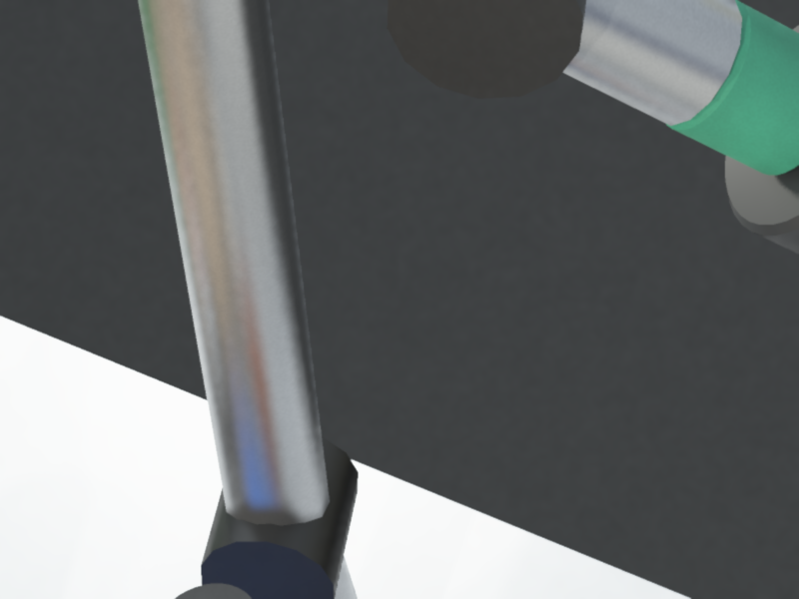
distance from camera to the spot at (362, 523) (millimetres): 1038
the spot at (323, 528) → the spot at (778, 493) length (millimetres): 1169
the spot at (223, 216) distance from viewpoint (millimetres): 721
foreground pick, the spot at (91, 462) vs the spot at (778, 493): spot at (91, 462)
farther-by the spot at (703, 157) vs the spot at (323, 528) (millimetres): 1452
